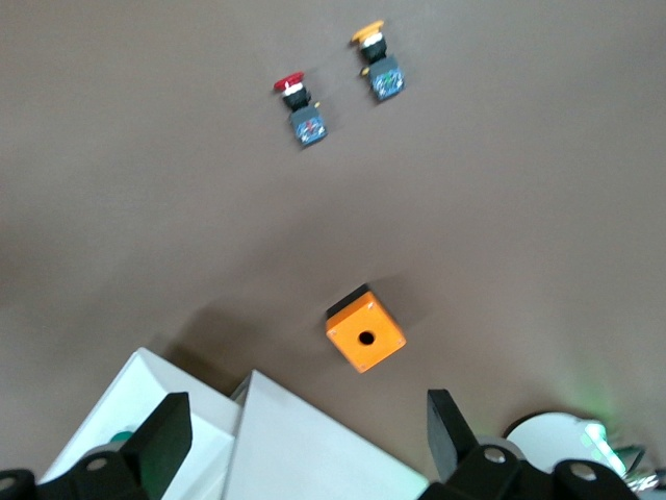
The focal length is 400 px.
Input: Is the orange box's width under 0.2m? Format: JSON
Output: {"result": true}
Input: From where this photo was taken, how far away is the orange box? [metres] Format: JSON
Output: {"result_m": 0.510}
